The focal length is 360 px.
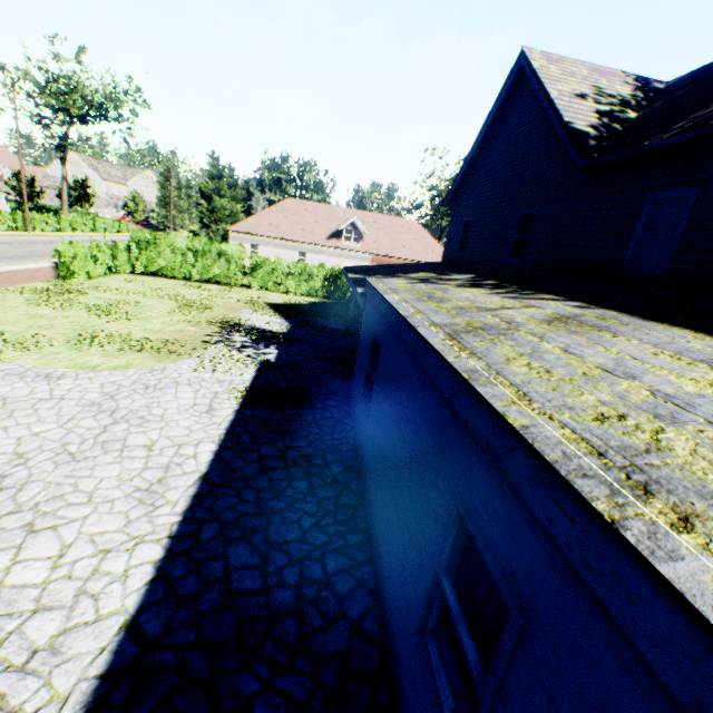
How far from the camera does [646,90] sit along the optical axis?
11930 mm

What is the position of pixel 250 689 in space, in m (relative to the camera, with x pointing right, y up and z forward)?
(-1.04, -3.24, 3.47)

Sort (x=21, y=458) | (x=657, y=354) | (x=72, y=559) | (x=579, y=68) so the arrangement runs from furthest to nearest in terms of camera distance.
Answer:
1. (x=579, y=68)
2. (x=21, y=458)
3. (x=72, y=559)
4. (x=657, y=354)

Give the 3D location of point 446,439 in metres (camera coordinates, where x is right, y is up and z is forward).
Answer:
(0.79, -0.73, 3.13)

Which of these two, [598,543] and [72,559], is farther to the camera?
[72,559]

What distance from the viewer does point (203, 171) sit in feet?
122

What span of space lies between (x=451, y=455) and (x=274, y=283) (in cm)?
2350

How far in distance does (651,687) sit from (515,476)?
91cm

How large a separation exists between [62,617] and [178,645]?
1296mm

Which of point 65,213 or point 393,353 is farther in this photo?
point 65,213

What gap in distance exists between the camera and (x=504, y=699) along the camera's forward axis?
194cm

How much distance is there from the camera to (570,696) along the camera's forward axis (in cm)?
151

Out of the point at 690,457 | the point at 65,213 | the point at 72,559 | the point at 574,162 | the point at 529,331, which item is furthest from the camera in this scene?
the point at 65,213

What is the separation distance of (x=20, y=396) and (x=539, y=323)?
397 inches

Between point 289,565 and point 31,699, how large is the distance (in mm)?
2582

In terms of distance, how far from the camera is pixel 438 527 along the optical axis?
306 cm

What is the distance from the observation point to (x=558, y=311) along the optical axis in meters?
4.43

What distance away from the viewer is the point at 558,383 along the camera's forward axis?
238 cm

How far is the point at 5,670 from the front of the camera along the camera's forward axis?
3.31 meters

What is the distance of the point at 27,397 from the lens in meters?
7.71

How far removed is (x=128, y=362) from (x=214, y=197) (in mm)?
32724

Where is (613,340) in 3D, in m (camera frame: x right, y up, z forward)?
(2.33, 0.15, 3.23)

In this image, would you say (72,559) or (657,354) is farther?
(72,559)
